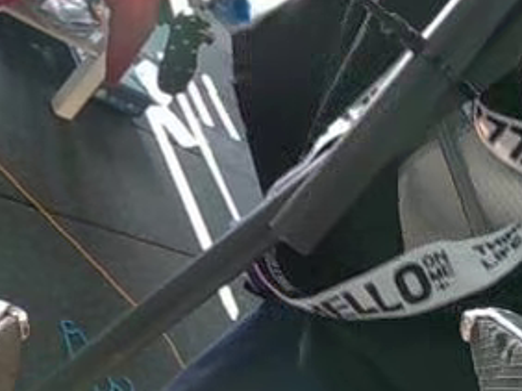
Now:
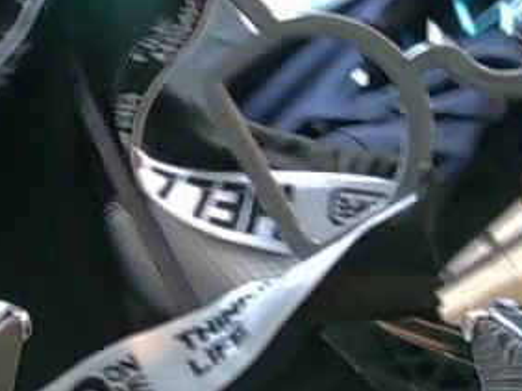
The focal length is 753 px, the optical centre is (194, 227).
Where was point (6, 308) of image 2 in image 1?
on the gripper
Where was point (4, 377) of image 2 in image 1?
on the gripper
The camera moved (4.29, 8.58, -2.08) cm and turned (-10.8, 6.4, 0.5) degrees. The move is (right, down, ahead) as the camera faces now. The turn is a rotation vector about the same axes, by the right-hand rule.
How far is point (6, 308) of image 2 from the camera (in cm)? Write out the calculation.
In image 1: it moves with the camera, so can't triangulate
Depth ≈ 10.3 cm
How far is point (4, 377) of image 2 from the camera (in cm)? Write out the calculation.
In image 1: it moves with the camera, so can't triangulate
Depth ≈ 9.8 cm
